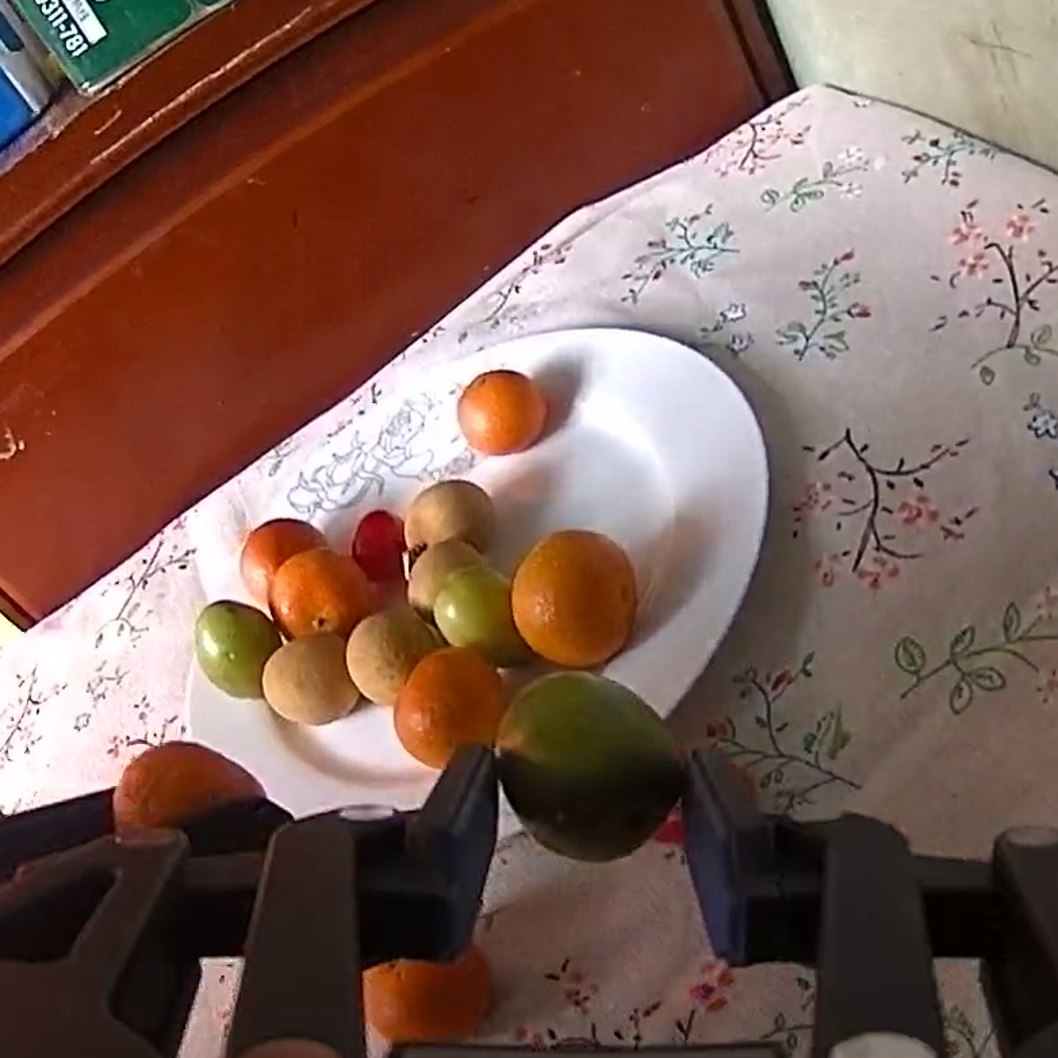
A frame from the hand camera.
Does the width of the green fruit at (x=594, y=773) exceed 16 millimeters? True or false?
True.
In the image, to move the white plate at (x=647, y=456) to the green fruit at (x=594, y=773), is the direction down or up?
Down.
Toward the white plate at (x=647, y=456): does the green fruit at (x=594, y=773) go closer to the camera or farther from the camera?
Farther.
